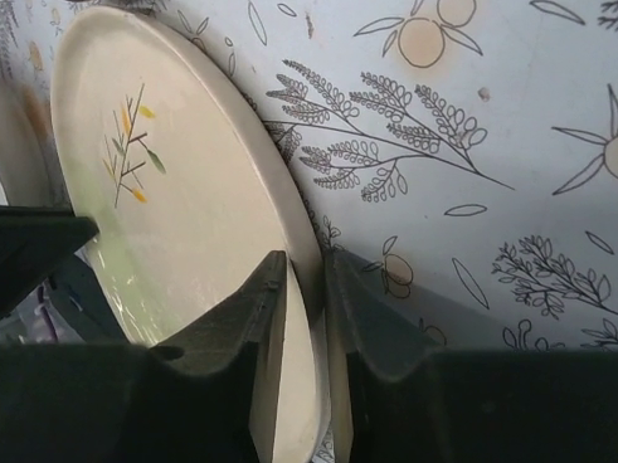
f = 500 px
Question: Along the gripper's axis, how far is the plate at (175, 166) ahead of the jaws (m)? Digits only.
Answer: 0.058

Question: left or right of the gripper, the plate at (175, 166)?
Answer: left

